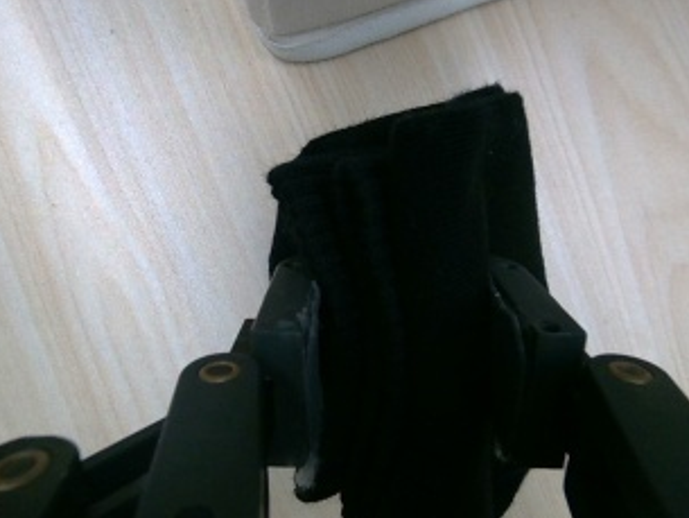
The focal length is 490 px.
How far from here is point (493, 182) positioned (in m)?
0.110

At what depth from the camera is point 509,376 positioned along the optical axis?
80 millimetres

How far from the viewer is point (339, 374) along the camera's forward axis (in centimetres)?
9.1

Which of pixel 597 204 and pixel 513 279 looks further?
pixel 597 204

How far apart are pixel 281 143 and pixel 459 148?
0.281 ft

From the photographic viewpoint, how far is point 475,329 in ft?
0.290

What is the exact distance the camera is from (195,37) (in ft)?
0.514

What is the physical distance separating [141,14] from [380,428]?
0.475 feet

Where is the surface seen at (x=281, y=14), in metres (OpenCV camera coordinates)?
(-0.018, -0.068, 0.138)

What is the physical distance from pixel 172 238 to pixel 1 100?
66 millimetres

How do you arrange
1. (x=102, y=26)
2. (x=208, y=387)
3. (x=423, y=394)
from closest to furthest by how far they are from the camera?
1. (x=208, y=387)
2. (x=423, y=394)
3. (x=102, y=26)

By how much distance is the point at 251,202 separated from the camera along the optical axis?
0.518 ft

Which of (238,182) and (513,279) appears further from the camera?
(238,182)

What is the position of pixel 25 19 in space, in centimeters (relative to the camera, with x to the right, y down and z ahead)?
(-9.8, -7.4, 15.2)

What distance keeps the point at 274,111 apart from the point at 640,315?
0.471ft

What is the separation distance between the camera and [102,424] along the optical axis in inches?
6.05

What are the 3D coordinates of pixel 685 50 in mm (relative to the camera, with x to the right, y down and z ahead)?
(121, -74, 171)

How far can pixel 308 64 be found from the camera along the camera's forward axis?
160 millimetres

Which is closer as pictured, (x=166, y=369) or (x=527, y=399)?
(x=527, y=399)

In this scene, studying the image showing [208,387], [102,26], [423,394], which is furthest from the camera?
[102,26]

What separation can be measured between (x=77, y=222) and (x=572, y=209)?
0.162 metres

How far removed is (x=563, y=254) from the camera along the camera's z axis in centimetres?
16.7

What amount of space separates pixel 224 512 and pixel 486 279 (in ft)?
0.198
